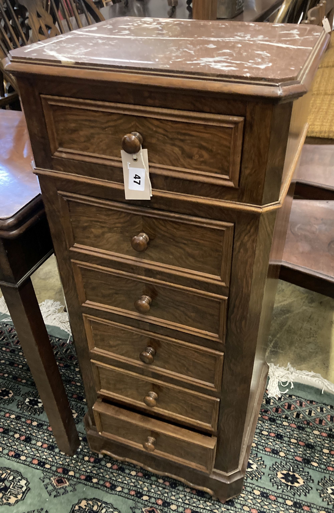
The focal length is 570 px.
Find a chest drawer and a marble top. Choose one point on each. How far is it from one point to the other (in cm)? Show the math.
Chest drawer: pixel (158, 133), depth: about 84.6 cm
Marble top: pixel (182, 47), depth: about 90.2 cm
Difference in the image plane: about 15.1 cm
Depth difference = 90.2 - 84.6 = 5.6 cm
Straight-line distance = sqrt(difference in the image plane^2 + depth difference^2) = sqrt(15.1^2 + 5.6^2) = 16.1 cm
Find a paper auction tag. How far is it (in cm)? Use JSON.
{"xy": [136, 175], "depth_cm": 89.1}
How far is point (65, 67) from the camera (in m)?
0.84
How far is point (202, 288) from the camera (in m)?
0.98
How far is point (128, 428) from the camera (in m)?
1.28
